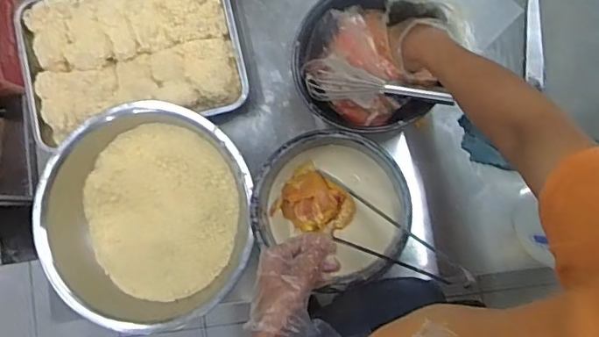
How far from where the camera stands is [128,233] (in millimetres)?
869

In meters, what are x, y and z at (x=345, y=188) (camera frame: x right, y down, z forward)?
(0.073, 0.031, 0.798)

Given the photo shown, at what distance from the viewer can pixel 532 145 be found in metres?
0.45

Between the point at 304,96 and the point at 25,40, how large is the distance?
20.15 inches

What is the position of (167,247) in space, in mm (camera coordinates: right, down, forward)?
(-218, 130, 832)

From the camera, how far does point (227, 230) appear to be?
0.85 metres

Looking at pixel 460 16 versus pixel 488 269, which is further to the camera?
pixel 488 269

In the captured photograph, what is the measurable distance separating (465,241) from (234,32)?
0.52m

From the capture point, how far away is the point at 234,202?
848 millimetres

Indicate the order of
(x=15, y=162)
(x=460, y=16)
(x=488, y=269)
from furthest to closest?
(x=15, y=162) → (x=488, y=269) → (x=460, y=16)

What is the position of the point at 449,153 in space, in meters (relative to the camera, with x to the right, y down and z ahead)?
(0.253, -0.026, 0.849)

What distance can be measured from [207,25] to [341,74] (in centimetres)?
23.6

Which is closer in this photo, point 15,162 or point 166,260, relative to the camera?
point 166,260

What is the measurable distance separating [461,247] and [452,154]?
15.5 cm

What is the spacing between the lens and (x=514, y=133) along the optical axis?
0.49m

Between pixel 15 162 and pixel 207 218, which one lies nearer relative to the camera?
pixel 207 218

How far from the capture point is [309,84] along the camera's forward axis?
32.22 inches

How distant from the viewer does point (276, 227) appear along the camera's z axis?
83.1 cm

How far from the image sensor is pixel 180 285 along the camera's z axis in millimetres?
834

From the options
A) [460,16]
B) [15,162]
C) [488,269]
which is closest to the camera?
[460,16]

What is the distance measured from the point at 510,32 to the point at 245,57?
456mm

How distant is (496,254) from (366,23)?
0.41 meters

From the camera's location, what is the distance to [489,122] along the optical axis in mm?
525
